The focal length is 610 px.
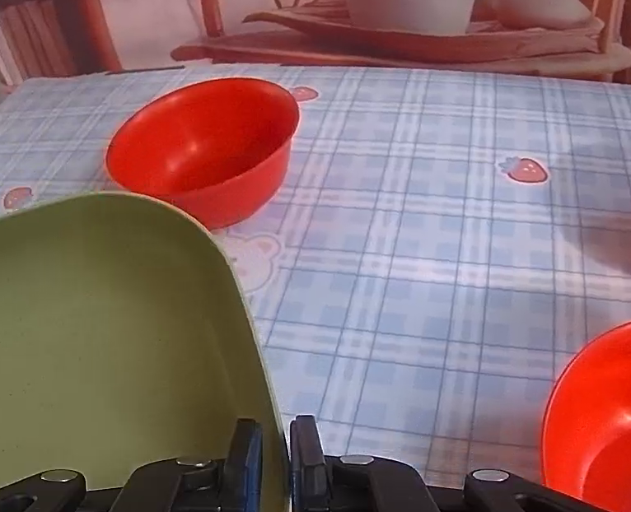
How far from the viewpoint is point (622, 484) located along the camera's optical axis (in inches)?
8.67

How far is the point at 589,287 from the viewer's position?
0.297 meters

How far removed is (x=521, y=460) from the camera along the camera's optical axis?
0.241 meters

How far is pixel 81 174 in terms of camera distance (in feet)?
1.416

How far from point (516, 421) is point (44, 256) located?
202 mm

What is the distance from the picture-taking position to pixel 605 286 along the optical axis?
0.969 ft

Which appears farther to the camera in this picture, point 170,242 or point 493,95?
point 493,95

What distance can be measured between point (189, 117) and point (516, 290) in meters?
0.232

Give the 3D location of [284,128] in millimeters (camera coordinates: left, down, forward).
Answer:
(18, -75, 359)

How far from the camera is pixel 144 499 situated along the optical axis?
0.080 metres

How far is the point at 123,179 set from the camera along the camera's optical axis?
1.133 ft

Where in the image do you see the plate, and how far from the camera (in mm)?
(39, 355), 181 mm

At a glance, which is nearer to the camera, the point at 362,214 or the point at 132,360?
the point at 132,360

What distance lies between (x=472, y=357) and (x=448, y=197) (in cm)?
11.3

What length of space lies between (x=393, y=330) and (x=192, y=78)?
320mm

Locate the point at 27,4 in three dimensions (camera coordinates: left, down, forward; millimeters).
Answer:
(318, -288, 599)

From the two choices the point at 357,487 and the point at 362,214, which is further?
the point at 362,214

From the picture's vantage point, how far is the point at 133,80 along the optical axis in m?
0.533
